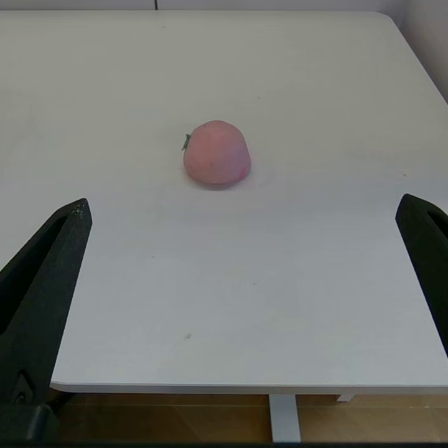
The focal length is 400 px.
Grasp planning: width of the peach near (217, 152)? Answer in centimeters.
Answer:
I'd put it at 6.7 cm.
